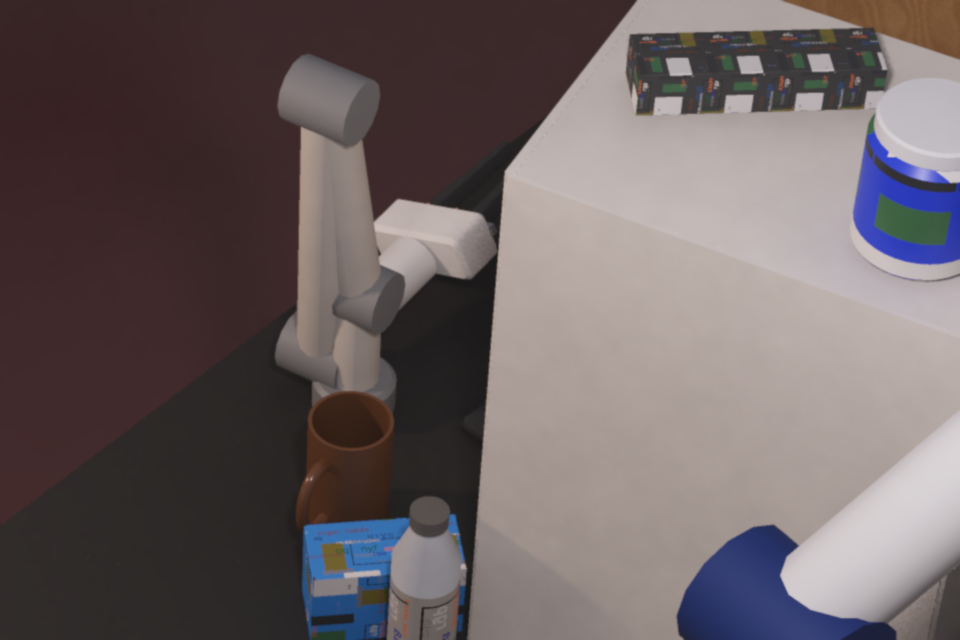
**What is the distance between the camera and the box @ (755, 71)?**
around 229 centimeters

**Estimate the camera's range to the mug @ (347, 461).**
around 260 centimeters

**Which one is closer to the lens, the spot at (914, 410) or the spot at (403, 277), in this image?**
the spot at (914, 410)

**How far from the camera would you say the bottle @ (425, 576) is?**
around 248 centimeters

**What's the distance between the bottle @ (425, 576) and the spot at (54, 18)?**
around 197 centimeters

**What depth would a depth sensor at the camera report for the spot at (950, 389)?**
around 219 centimeters

